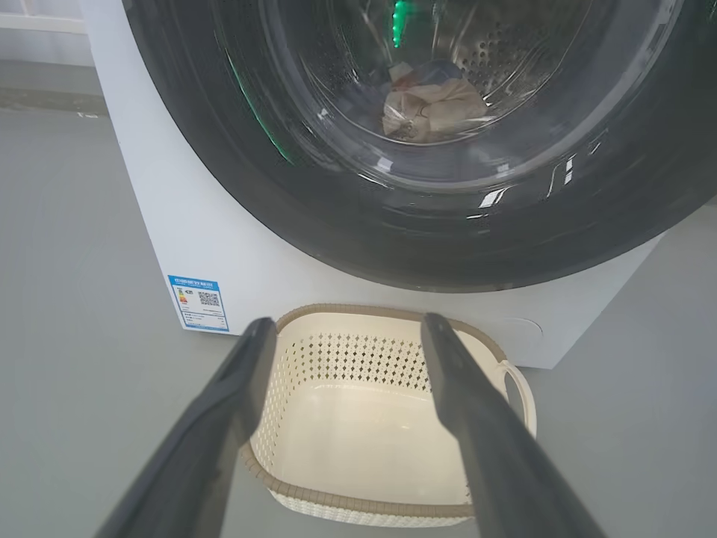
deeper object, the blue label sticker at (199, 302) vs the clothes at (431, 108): blue label sticker
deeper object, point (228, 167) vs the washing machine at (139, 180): washing machine at (139, 180)
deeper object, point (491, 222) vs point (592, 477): point (592, 477)
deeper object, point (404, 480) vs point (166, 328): point (166, 328)
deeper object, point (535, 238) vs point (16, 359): point (16, 359)
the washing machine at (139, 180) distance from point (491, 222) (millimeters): 350
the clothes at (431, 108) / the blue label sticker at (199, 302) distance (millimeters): 386
